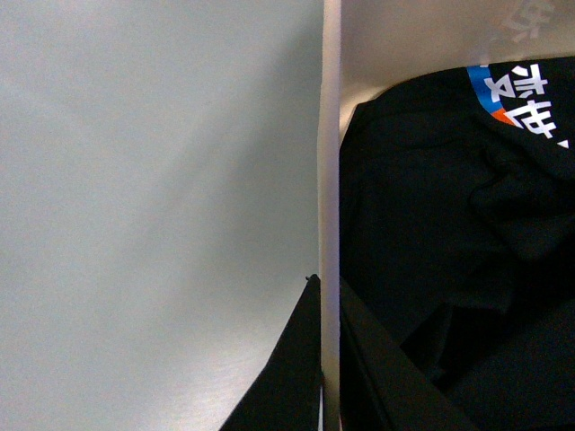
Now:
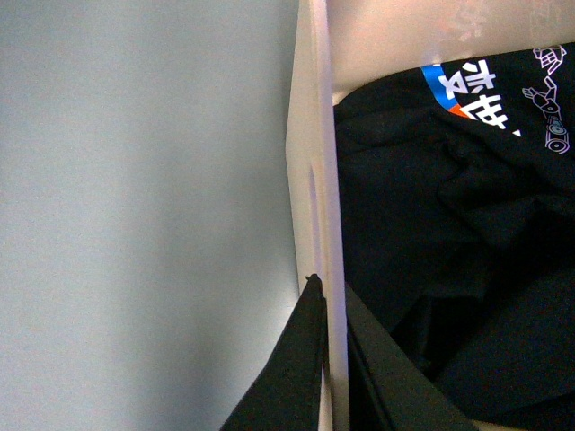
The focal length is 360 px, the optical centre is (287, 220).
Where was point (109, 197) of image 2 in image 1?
[172, 130]
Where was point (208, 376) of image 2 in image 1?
[253, 301]
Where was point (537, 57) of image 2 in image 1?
out of view
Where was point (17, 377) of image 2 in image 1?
[83, 288]
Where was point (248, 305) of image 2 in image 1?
[294, 238]
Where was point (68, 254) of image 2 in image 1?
[133, 181]
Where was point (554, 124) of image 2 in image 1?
out of view
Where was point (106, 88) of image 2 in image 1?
[175, 31]
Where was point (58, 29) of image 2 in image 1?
out of view
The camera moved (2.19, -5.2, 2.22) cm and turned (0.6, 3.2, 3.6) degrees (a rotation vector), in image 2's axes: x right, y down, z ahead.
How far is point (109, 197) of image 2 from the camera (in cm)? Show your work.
In image 1: (172, 130)
Lens distortion: small
Without the rotation = (172, 130) rotated by (-0.6, -3.2, -3.6) degrees = (144, 140)
Parallax in y = 140 - 197 = -57 px
Pixels from centre = 140 - 220 = -80 px
Depth = (focal length * move down - pixels from centre * move ahead) / parallax = (360 * (-5.2) - (-80) * 2.22) / (-57) = (-1872 - (-177.6)) / (-57) = -1694.4 / (-57) = 29.7 cm
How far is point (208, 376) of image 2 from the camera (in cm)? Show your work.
In image 1: (253, 301)
Lens distortion: small
Without the rotation = (253, 301) rotated by (-0.6, -3.2, -3.6) degrees = (238, 308)
Parallax in y = 308 - 376 = -68 px
Pixels from centre = 308 - 220 = 88 px
Depth = (focal length * move down - pixels from centre * move ahead) / parallax = (360 * (-5.2) - 88 * 2.22) / (-68) = (-1872 - 195.36) / (-68) = -2067.36 / (-68) = 30.4 cm
